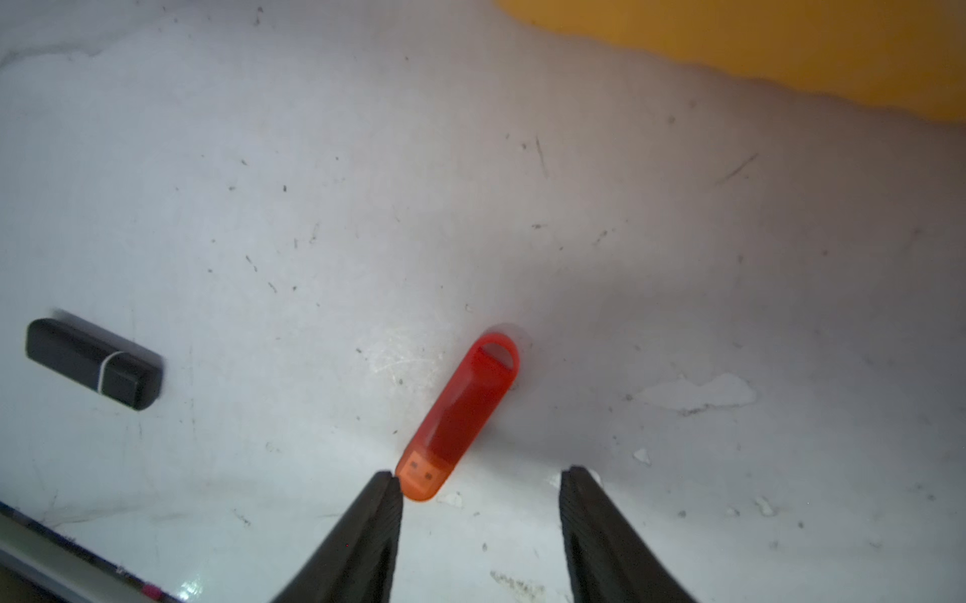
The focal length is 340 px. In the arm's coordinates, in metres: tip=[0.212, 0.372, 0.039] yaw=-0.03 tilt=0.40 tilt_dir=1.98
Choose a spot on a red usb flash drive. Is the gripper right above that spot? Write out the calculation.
Red usb flash drive: pixel (460, 412)
Spot straight below the gripper: (491, 443)
Offset right in the picture ≈ -0.009 m
Offset up in the picture ≈ 0.013 m
Picture right, in the arm's axes = (cos(yaw), sin(yaw)) = (cos(-0.03), sin(-0.03)) = (1.000, -0.030)
Picture up, in the arm's axes = (-sin(yaw), cos(yaw)) = (0.030, 1.000)
Move = offset right × picture right + offset up × picture up = -0.009 × (1.000, -0.030) + 0.013 × (0.030, 1.000) = (-0.009, 0.013) m
New position = tip + move = (0.212, 0.372) + (-0.009, 0.013) = (0.203, 0.385) m
Distance to move = √((-0.009)² + 0.013²) = 0.016 m
Lined up (within 0.02 m)? 0.016 < 0.02, so yes
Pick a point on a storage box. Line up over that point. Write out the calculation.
Storage box: pixel (785, 47)
Spot straight below the gripper: (491, 443)
Offset right in the picture ≈ 0.078 m
Offset up in the picture ≈ 0.112 m
Picture right, in the arm's axes = (cos(yaw), sin(yaw)) = (cos(-0.03), sin(-0.03)) = (1.000, -0.030)
Picture up, in the arm's axes = (-sin(yaw), cos(yaw)) = (0.030, 1.000)
Move = offset right × picture right + offset up × picture up = 0.078 × (1.000, -0.030) + 0.112 × (0.030, 1.000) = (0.081, 0.110) m
New position = tip + move = (0.212, 0.372) + (0.081, 0.110) = (0.293, 0.482) m
Distance to move = √(0.081² + 0.110²) = 0.137 m
Lined up already (within 0.02 m)? 0.137 ≥ 0.02, so no
